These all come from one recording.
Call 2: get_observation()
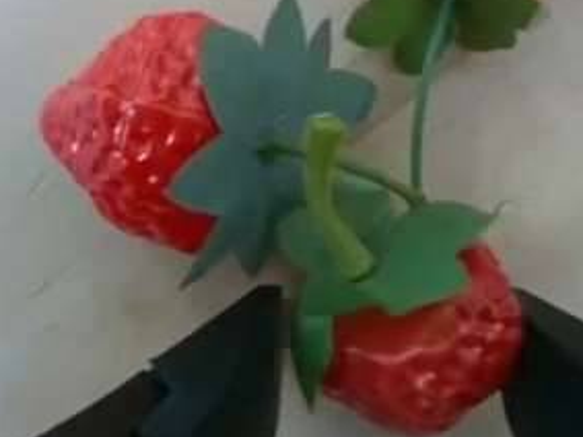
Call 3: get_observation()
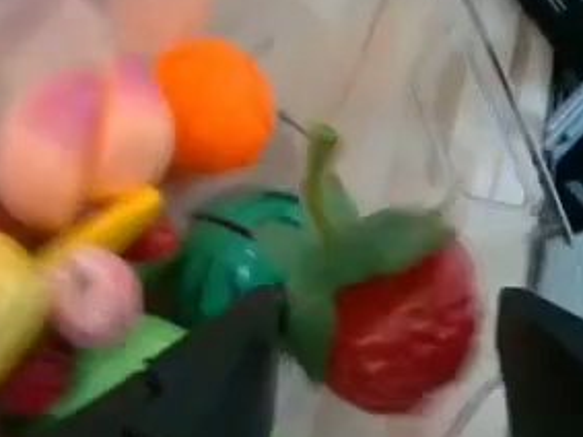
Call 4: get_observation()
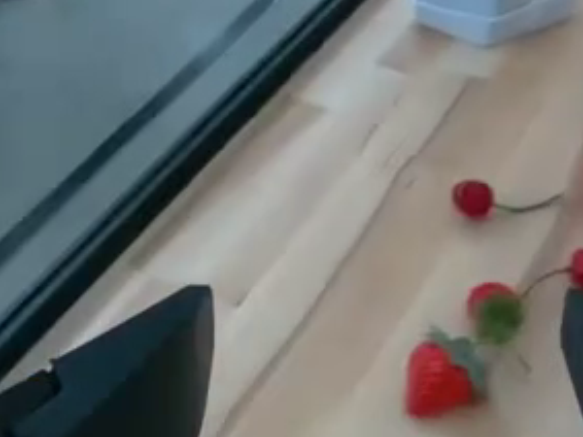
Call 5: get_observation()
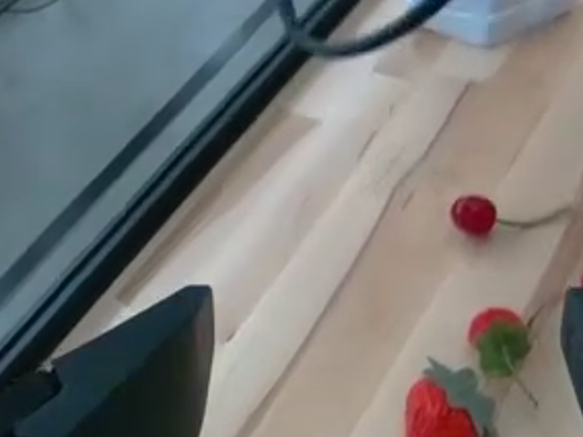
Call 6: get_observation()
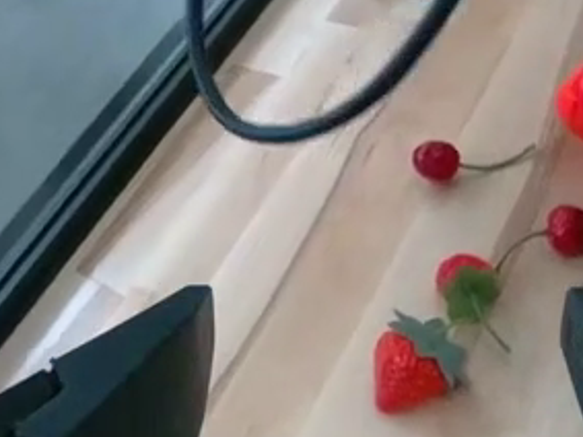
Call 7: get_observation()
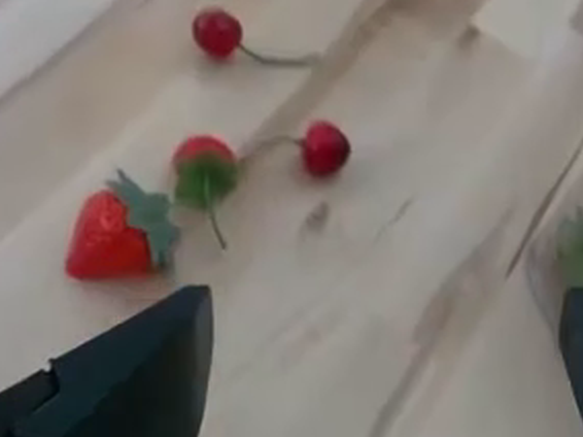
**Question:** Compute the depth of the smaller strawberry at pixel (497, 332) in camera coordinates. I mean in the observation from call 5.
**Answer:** Maybe 30.4 centimetres.

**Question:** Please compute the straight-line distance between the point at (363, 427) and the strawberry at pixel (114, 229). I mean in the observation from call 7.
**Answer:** It comes to 12.1 centimetres.

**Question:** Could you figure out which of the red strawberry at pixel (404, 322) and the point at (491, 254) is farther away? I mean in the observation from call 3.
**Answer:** The point at (491, 254) is the more distant one.

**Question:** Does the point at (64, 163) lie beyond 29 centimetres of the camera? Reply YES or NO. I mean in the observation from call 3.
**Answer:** NO

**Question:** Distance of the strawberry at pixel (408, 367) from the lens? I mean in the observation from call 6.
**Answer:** I'd estimate 27.3 centimetres.

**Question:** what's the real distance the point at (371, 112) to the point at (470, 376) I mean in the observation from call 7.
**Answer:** Approximately 13.3 centimetres.

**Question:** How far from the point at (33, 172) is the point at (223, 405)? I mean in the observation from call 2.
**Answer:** I get 6.0 centimetres.

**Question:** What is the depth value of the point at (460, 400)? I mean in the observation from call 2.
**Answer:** Around 8.7 centimetres.

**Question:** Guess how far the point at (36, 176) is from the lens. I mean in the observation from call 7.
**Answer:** Roughly 28.5 centimetres from the viewpoint.

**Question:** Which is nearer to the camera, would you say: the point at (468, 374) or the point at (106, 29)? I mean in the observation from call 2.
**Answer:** The point at (468, 374) is closer to the camera.

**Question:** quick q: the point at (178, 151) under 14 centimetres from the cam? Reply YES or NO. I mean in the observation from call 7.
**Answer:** NO

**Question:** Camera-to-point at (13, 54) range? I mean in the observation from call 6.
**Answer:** It's about 230.3 centimetres away.

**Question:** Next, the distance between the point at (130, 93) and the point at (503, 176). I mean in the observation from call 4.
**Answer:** It comes to 187.2 centimetres.

